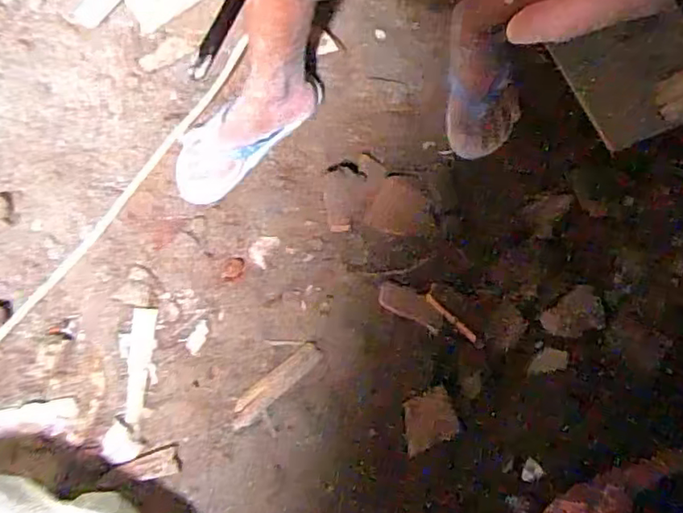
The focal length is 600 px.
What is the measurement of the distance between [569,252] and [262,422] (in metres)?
0.485

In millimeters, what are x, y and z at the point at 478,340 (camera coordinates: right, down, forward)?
(185, 114, 817)

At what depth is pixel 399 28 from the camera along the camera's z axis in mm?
889

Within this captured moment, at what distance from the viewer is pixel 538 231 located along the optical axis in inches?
33.65

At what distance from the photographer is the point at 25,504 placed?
2.350ft

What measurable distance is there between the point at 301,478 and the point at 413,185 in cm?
43.1

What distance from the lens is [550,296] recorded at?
2.740 ft

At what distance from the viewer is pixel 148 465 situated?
30.64 inches

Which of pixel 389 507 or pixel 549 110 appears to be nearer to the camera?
pixel 389 507

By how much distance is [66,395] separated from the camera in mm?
816

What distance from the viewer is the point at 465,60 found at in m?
0.879

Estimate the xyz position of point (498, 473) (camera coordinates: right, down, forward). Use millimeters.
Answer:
(201, 276, 769)

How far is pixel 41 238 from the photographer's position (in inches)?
33.38

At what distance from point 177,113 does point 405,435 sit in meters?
0.561

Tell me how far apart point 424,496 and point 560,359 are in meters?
0.256

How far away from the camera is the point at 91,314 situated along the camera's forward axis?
2.737ft

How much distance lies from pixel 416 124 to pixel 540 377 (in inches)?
15.50

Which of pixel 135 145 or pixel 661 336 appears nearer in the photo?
pixel 661 336

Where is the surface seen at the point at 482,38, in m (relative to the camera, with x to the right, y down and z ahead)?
(0.205, -0.317, 0.876)

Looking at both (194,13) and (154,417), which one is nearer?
(154,417)

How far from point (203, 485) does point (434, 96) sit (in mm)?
627
